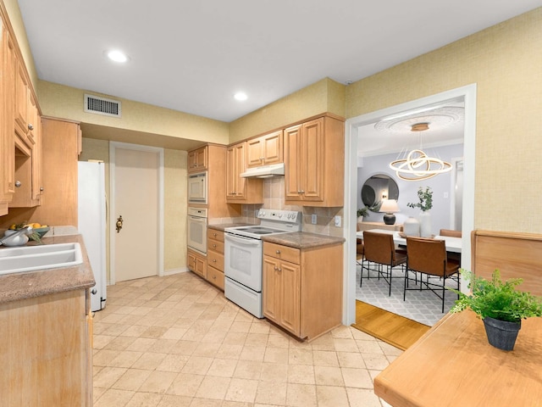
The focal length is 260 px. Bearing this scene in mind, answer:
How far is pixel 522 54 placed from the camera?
1647 mm

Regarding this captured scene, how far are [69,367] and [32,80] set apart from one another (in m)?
2.33

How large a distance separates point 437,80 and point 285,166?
60.4 inches

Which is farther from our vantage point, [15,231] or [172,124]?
[172,124]

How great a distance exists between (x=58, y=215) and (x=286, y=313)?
260 centimetres

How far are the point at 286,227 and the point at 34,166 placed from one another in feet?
8.39

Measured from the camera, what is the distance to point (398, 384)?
2.42ft

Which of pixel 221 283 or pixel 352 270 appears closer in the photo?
pixel 352 270

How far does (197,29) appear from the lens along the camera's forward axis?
1.84 metres

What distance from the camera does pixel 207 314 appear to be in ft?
9.52

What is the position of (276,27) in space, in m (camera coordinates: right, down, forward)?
(0.04, -1.24, 1.82)

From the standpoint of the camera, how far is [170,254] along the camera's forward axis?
4309mm

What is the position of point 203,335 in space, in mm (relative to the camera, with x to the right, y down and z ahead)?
(-645, 1262, 2467)

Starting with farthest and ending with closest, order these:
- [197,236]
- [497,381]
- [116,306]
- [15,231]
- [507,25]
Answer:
[197,236], [116,306], [15,231], [507,25], [497,381]

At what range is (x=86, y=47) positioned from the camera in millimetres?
2068

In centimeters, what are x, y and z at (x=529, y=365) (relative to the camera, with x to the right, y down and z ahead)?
(84, 52, 83)

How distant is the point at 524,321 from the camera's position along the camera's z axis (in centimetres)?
114

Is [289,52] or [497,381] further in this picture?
[289,52]

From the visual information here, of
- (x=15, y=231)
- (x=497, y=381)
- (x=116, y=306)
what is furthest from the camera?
(x=116, y=306)

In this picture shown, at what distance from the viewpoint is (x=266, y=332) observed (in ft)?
8.30

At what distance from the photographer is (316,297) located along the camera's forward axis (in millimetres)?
2410

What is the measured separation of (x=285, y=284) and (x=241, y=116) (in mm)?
2446

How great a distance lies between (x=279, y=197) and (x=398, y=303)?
2026mm
